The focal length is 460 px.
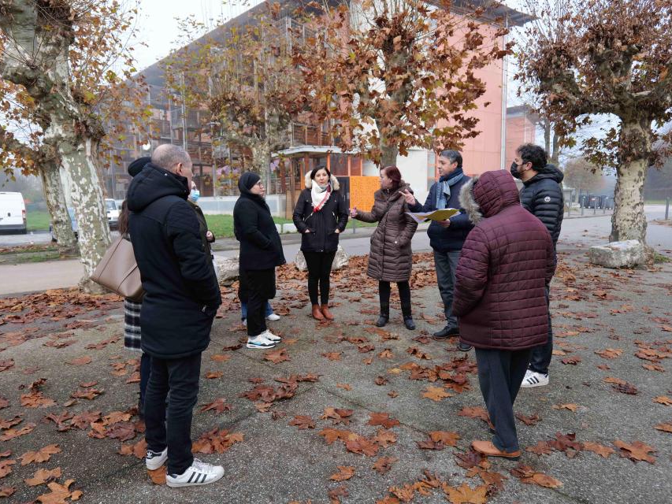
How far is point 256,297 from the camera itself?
493 cm

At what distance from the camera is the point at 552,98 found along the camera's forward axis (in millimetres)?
10760

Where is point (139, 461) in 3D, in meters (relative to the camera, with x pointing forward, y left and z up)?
(2.86, 1.25, -1.33)

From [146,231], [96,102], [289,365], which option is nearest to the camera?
[146,231]

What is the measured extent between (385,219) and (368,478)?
3192 millimetres

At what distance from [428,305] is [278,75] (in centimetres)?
1645

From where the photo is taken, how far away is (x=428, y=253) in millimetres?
13510

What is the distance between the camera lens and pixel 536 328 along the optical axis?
281cm

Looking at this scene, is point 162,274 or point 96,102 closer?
point 162,274

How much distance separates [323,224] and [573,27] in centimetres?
914

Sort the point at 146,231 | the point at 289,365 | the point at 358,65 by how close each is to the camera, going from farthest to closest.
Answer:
the point at 358,65 > the point at 289,365 > the point at 146,231

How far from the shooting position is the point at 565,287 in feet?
27.1

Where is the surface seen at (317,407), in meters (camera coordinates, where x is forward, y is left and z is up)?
(3.60, 0.15, -1.23)

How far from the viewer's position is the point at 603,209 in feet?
150

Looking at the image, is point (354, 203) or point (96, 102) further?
point (354, 203)

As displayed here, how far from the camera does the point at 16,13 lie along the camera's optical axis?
713 cm

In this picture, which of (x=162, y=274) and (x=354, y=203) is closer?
(x=162, y=274)

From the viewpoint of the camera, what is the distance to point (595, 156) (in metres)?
12.8

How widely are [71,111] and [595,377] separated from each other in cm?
851

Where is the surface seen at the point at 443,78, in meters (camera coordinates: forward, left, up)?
(9.74, -2.27, 3.69)

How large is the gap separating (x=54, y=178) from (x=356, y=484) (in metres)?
16.5

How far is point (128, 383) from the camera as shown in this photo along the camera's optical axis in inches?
159

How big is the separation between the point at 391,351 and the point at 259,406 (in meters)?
1.76
